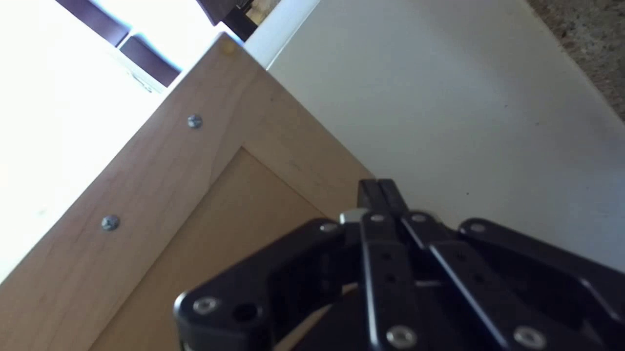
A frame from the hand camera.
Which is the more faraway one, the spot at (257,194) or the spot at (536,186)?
The spot at (536,186)
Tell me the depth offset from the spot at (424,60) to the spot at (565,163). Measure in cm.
9.9 centimeters
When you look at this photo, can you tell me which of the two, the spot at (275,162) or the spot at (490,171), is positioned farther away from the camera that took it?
The spot at (490,171)
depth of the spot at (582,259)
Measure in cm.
10.5 centimeters
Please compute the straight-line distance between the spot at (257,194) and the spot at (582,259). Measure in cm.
14.2 centimeters
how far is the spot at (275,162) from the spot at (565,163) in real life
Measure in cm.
52.1 centimeters
